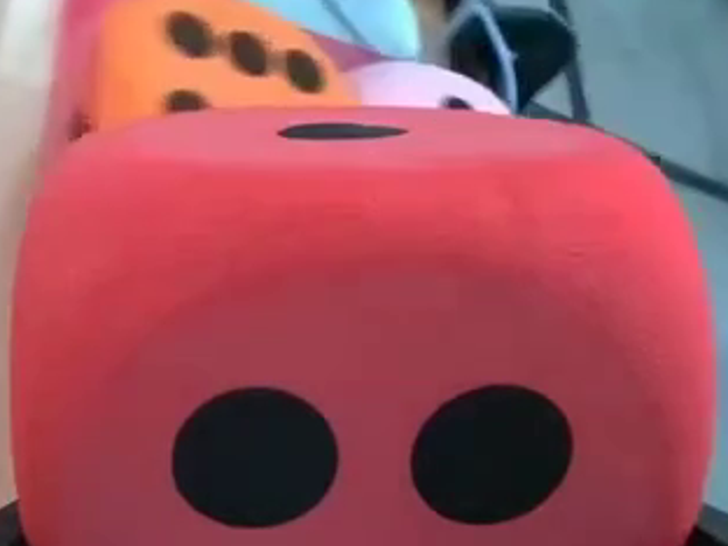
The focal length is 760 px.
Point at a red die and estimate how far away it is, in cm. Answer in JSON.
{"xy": [362, 332], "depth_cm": 7.2}
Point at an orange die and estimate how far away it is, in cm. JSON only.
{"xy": [197, 52], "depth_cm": 21.9}
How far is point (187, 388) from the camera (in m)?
0.07
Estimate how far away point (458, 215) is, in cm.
7.0
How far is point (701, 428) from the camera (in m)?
0.08
